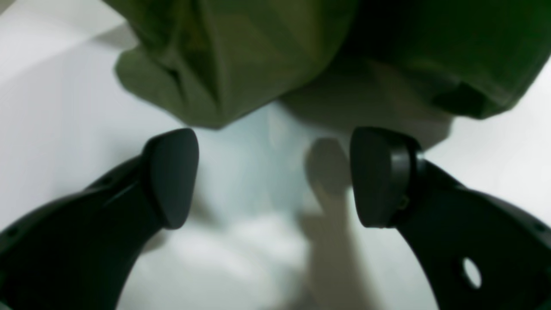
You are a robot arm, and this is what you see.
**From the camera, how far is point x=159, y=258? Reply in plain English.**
From the lens, point x=159, y=258 is about 13.4 cm away.

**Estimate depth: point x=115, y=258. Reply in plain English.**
The distance between the lens and point x=115, y=258 is 6.6 cm.

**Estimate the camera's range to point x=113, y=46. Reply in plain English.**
Along the camera's viewing axis, point x=113, y=46 is 21.8 cm out.

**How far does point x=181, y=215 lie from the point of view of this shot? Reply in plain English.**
The range from the camera to point x=181, y=215 is 9.1 cm.

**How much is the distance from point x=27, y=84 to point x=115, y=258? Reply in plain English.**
The distance of point x=27, y=84 from point x=115, y=258 is about 27.2 cm.

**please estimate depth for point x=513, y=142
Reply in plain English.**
From the lens, point x=513, y=142 is about 12.0 cm away.

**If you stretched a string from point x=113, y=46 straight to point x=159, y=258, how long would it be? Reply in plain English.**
Measured point to point, point x=113, y=46 and point x=159, y=258 are 20.2 cm apart.

